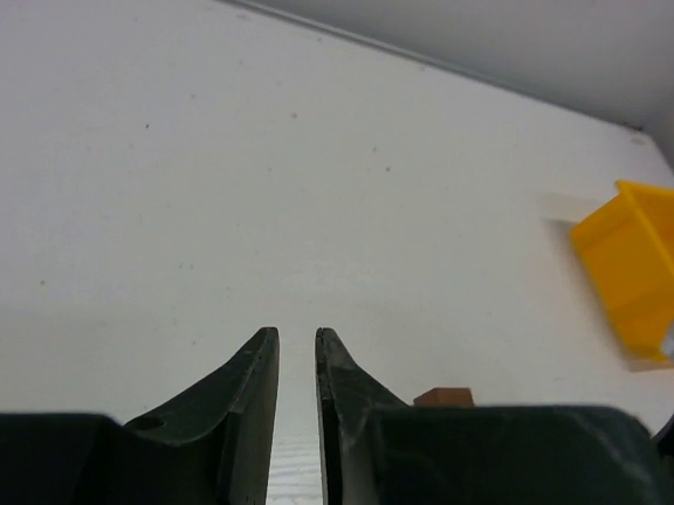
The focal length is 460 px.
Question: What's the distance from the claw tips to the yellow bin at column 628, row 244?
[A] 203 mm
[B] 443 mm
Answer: B

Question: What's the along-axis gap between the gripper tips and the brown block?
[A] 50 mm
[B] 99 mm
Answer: A

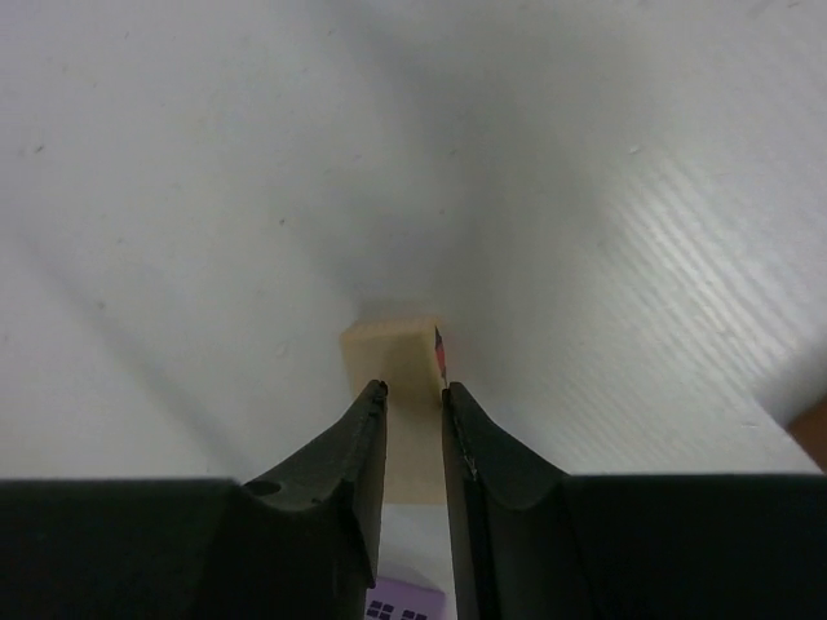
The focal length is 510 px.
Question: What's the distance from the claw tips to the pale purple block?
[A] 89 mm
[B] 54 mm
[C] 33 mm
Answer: A

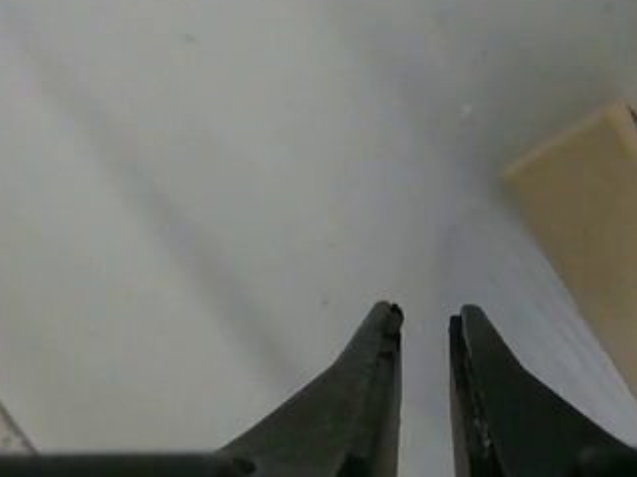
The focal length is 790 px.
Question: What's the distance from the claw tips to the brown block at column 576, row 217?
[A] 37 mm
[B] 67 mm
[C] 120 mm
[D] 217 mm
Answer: A

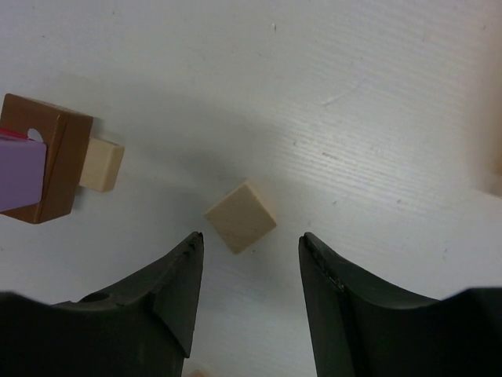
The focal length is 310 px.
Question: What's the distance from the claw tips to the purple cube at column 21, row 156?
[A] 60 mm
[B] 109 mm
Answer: B

